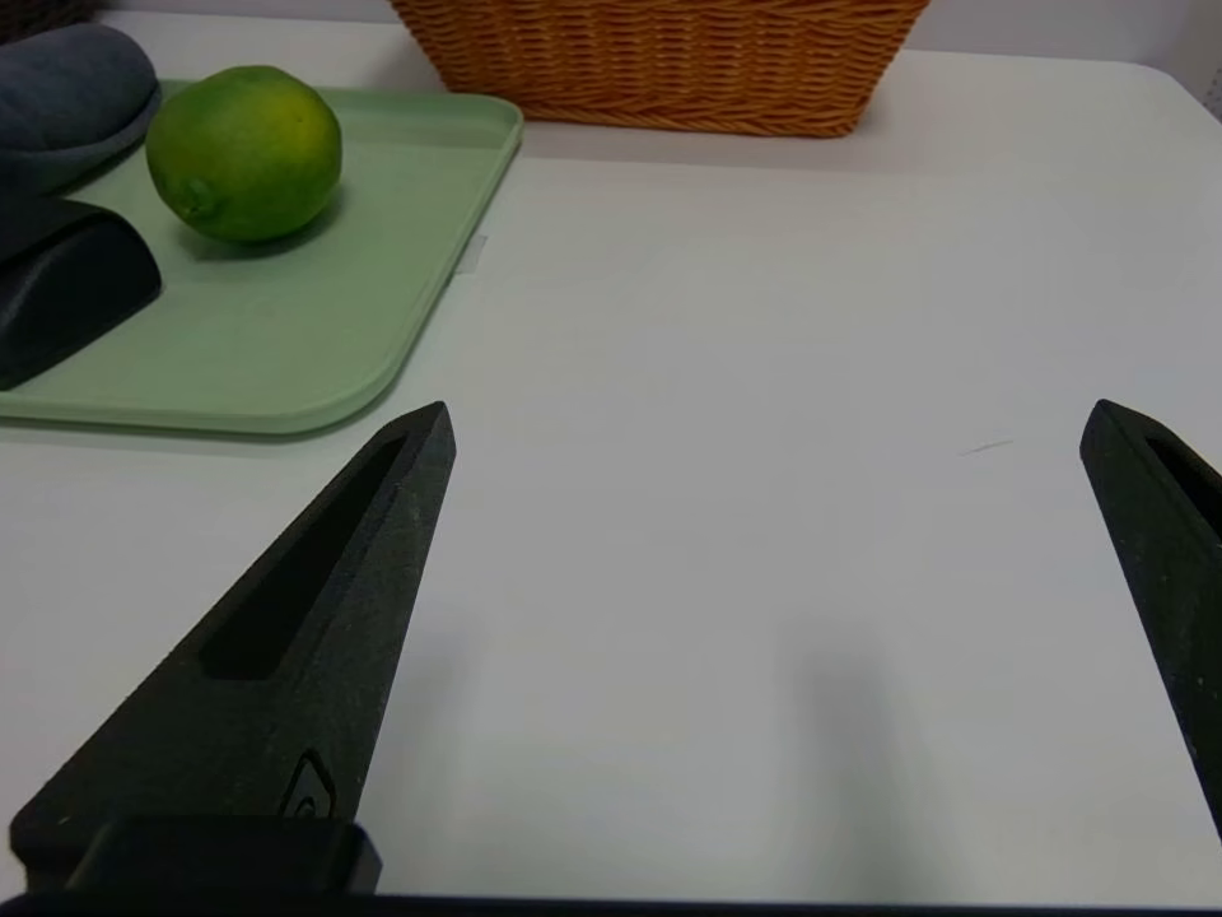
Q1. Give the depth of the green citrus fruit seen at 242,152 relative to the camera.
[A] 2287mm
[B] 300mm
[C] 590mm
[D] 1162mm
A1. [B]

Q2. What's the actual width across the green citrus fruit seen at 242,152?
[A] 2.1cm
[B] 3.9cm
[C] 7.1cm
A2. [C]

